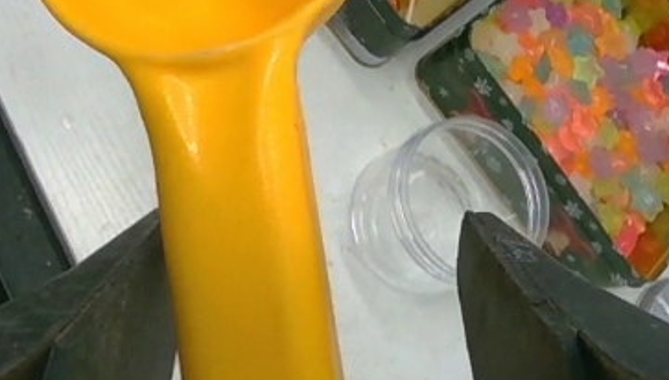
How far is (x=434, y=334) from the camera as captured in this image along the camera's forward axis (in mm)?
431

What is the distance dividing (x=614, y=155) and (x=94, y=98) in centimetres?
30.9

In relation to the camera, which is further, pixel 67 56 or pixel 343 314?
pixel 343 314

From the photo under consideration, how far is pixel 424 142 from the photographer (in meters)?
0.455

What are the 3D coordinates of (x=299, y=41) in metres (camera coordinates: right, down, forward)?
(-0.005, -0.022, 0.116)

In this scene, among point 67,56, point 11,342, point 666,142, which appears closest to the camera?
point 11,342

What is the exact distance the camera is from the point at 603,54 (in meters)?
0.504

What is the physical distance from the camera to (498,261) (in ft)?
0.377

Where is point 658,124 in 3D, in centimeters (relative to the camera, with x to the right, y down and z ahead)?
(21.0, -4.3, 51.4)

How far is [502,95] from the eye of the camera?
41.7 cm

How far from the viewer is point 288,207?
0.113 meters

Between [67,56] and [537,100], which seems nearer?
[67,56]

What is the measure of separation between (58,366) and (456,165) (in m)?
0.392

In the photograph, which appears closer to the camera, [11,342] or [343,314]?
[11,342]

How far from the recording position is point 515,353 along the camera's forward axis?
105 millimetres

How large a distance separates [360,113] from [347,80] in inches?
0.79

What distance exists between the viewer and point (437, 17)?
460 mm

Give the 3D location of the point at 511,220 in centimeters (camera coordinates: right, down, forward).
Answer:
(10.1, 1.7, 45.9)

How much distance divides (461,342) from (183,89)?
34.9 centimetres

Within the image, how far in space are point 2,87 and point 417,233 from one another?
0.727ft

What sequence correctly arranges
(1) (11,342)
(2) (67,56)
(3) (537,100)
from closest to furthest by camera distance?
(1) (11,342), (2) (67,56), (3) (537,100)

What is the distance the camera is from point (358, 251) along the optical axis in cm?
42.3
